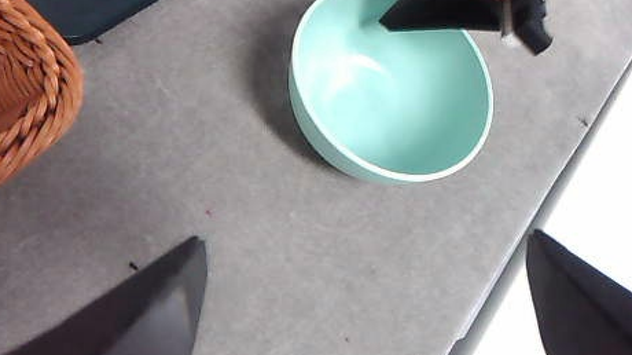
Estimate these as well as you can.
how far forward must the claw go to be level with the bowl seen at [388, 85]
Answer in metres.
about 0.270 m
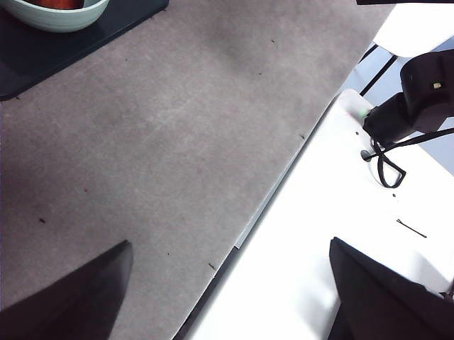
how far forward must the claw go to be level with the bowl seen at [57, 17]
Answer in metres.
about 0.223 m
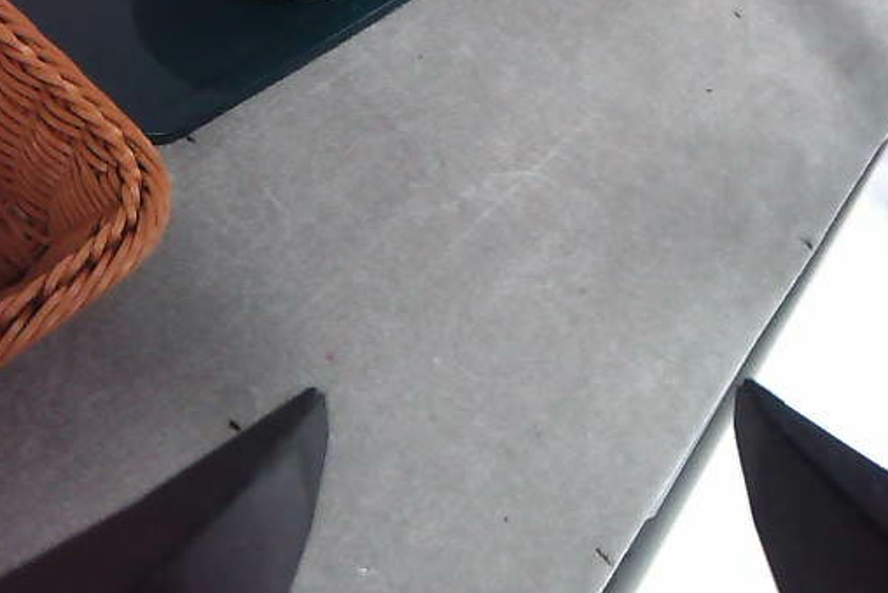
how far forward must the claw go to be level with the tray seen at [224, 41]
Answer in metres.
about 0.258 m
